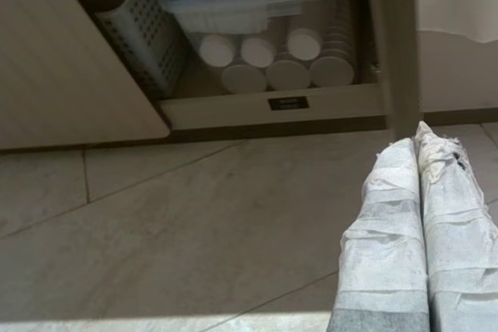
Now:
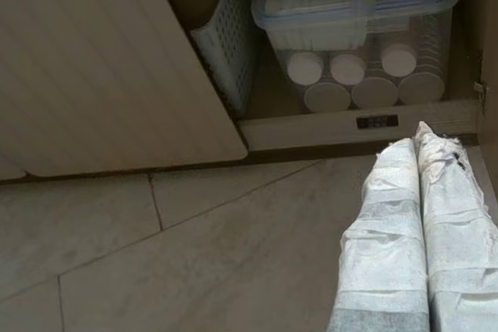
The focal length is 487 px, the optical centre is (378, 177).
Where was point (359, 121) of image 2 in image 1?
[271, 102]
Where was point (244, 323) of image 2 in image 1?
[152, 289]
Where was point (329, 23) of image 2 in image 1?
[227, 7]
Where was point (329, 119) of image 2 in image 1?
[243, 100]
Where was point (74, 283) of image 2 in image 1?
[1, 250]
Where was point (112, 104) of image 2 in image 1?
[31, 81]
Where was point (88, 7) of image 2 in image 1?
out of view
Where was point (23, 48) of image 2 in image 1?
out of view
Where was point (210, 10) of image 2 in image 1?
out of view
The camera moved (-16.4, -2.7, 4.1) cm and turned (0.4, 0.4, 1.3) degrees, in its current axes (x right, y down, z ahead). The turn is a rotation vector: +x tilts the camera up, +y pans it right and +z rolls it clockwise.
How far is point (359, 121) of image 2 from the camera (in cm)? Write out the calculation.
In image 1: (271, 102)
Lens distortion: small
With the camera's turn undone = (271, 102) rotated by (-0.4, -0.4, -1.3) degrees = (266, 108)
Disparity in x = 266 − 359 = -93 px
Pixels from centre = 266 − 378 = -112 px
Depth = (focal length × move right − pixels from centre × move ahead) / disparity = (487 × (-16.4) − (-112) × 4.1) / (-93) = (-7986.8 − (-459.2)) / (-93) = -7527.6 / (-93) = 80.9 cm
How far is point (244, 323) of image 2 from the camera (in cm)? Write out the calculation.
In image 1: (152, 289)
Lens distortion: small
With the camera's turn undone = (152, 289) rotated by (-0.4, -0.4, -1.3) degrees = (150, 298)
Disparity in x = 150 − 244 = -94 px
Pixels from centre = 150 − 378 = -228 px
Depth = (focal length × move right − pixels from centre × move ahead) / disparity = (487 × (-16.4) − (-228) × 4.1) / (-94) = (-7986.8 − (-934.8)) / (-94) = -7052 / (-94) = 75.0 cm
